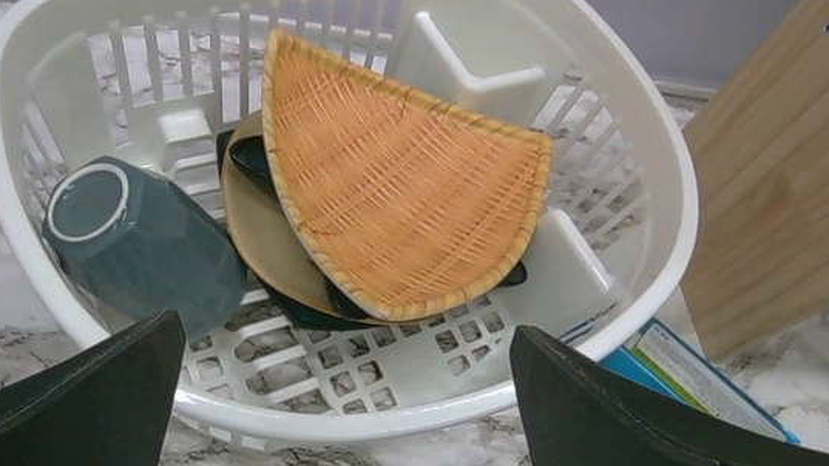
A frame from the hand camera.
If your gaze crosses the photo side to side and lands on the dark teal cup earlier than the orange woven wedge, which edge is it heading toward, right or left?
Right.
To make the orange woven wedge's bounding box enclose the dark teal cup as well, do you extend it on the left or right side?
Left.
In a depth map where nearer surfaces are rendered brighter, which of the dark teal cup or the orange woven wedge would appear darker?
The orange woven wedge.
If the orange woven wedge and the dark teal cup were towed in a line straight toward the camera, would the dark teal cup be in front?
Yes.
